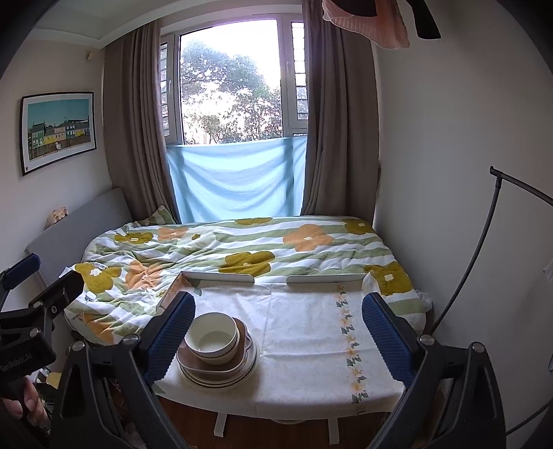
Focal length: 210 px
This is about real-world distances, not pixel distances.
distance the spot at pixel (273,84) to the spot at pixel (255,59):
0.26 m
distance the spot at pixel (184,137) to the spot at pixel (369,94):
1.37 m
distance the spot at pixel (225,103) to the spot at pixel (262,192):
0.75 m
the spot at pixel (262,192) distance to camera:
1.59 m
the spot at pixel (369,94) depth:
1.07 m
